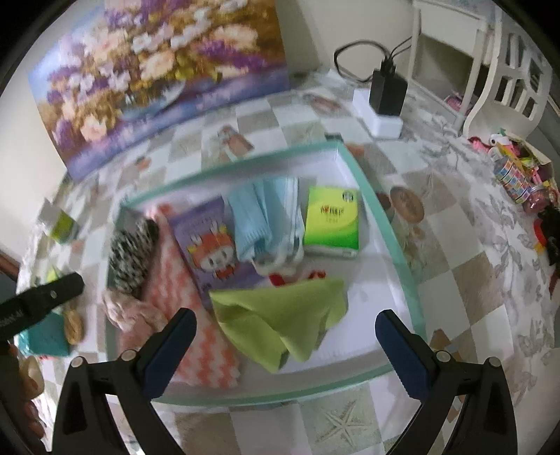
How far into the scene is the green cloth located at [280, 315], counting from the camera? approx. 12.4cm
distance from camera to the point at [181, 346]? approx. 8.5cm
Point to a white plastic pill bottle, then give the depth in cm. white plastic pill bottle not found
